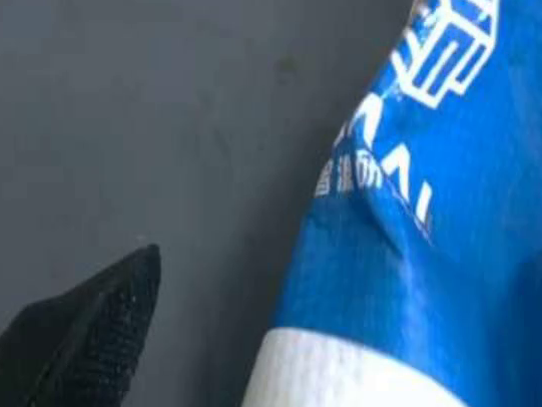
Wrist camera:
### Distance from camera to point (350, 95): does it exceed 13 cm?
yes

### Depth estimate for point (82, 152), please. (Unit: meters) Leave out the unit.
0.169

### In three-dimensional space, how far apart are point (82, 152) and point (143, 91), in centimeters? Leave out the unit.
3.1

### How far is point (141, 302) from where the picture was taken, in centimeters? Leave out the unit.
10.9

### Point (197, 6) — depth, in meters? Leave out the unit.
0.220

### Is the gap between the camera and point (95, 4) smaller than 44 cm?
yes

